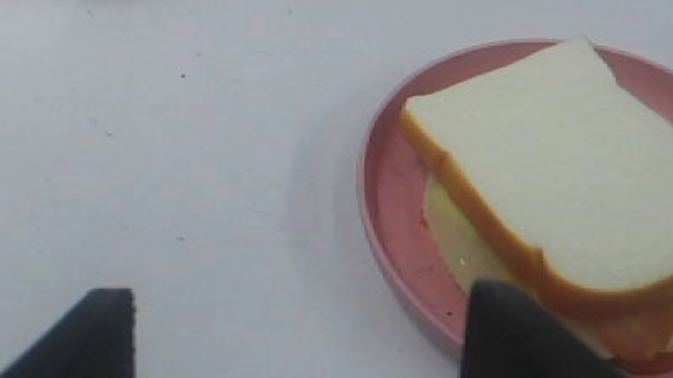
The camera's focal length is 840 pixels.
Horizontal alignment with the sandwich at (569, 184) requires moving which way, left or right?
right
For alignment with the round pink plate at (392, 184), would you move the gripper left or right?
right
Looking down the gripper's axis, how far ahead of the tips is the round pink plate at (392, 184)?
11.0 inches
how far forward along the gripper's axis is the sandwich at (569, 184) relative to the finger tips
9.0 inches
